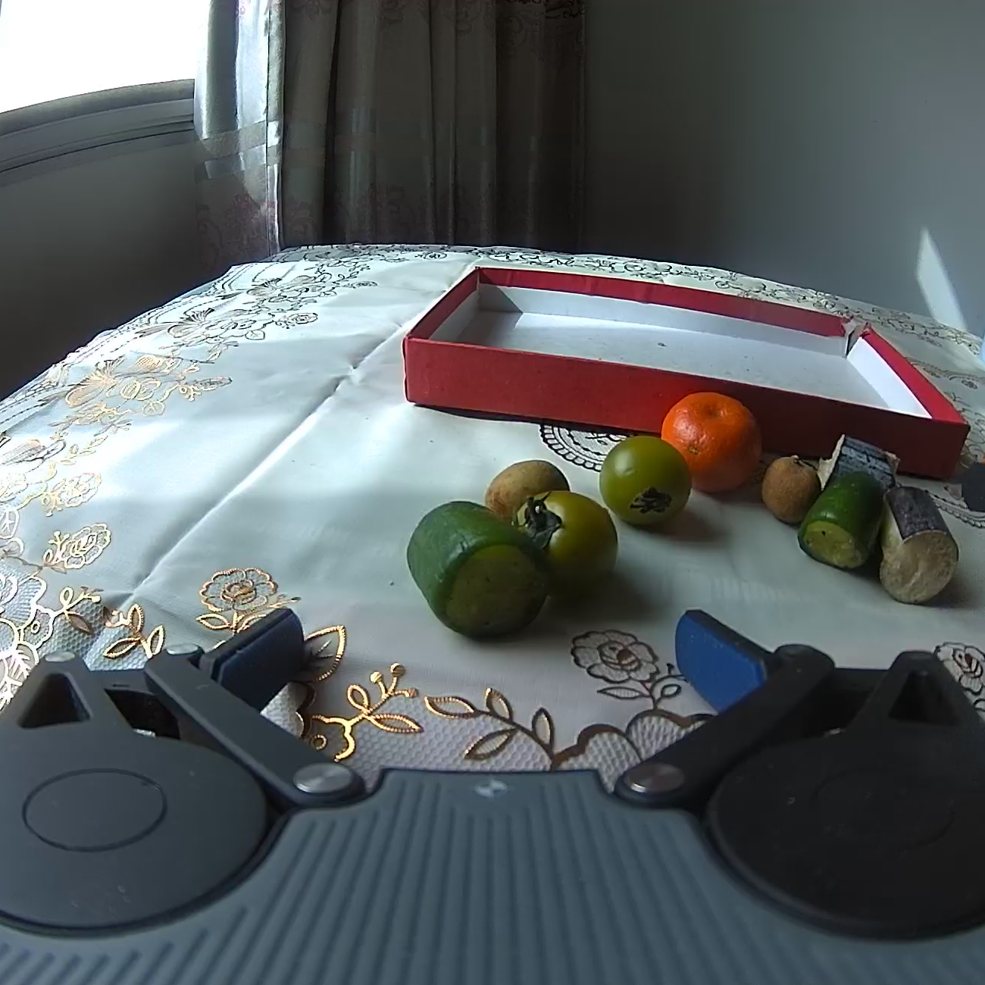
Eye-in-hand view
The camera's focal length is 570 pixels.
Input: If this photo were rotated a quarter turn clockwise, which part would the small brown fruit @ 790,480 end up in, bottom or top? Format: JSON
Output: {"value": "bottom"}
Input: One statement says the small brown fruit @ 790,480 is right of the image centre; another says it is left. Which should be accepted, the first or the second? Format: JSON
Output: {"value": "the first"}
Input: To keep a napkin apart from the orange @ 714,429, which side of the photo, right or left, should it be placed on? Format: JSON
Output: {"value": "left"}
